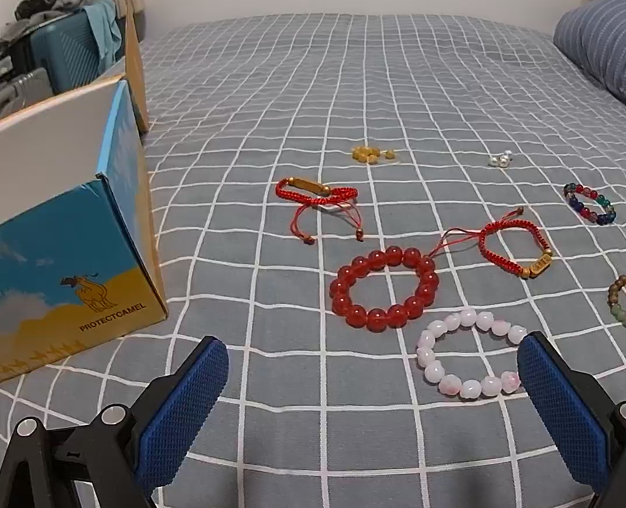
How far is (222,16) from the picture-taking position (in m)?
1.05

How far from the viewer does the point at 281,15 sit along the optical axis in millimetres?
1009

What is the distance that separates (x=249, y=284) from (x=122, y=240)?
97 millimetres

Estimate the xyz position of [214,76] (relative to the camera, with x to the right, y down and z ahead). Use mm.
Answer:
(-235, -391, 720)

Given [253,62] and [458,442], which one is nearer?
[458,442]

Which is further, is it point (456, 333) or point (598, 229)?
point (598, 229)

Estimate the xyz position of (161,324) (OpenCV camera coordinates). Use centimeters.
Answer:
(-10.4, 4.8, 22.8)

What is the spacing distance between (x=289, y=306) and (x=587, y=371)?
0.649ft

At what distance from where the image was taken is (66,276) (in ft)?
0.59

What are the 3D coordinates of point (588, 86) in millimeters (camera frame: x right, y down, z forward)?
(705, -445, 664)

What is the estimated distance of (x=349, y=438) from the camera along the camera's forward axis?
0.547ft

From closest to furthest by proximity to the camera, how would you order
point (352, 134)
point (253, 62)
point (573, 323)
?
point (573, 323) < point (352, 134) < point (253, 62)

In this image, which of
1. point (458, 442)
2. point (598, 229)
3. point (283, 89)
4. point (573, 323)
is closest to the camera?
point (458, 442)

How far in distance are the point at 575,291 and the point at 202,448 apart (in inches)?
10.60

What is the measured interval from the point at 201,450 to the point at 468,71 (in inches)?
32.82

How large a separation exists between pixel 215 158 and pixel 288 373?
0.28 meters

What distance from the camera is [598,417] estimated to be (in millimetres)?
55

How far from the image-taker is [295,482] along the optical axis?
15.4 cm

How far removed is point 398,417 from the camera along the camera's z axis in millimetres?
171

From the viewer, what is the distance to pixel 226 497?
5.90 inches

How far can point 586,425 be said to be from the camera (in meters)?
0.06

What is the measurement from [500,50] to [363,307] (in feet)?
3.19

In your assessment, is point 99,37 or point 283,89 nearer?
point 283,89
